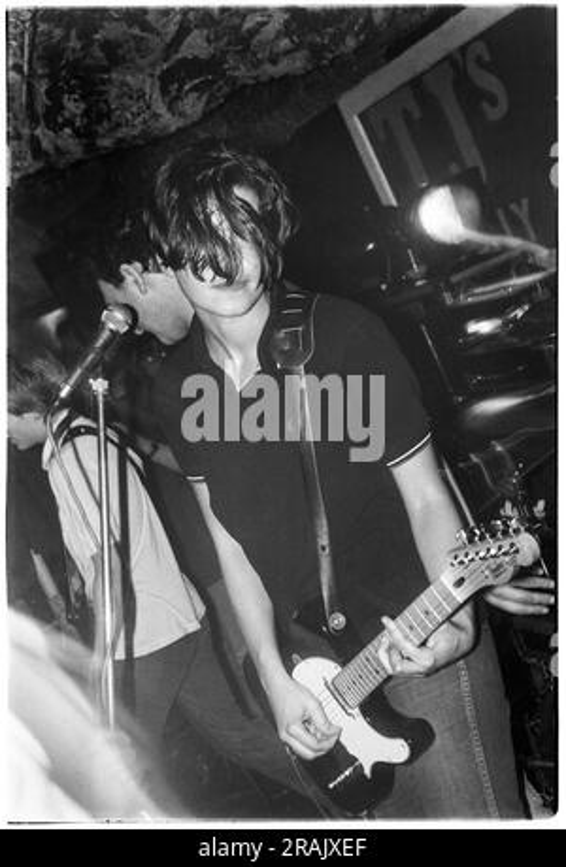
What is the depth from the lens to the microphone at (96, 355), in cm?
216.5
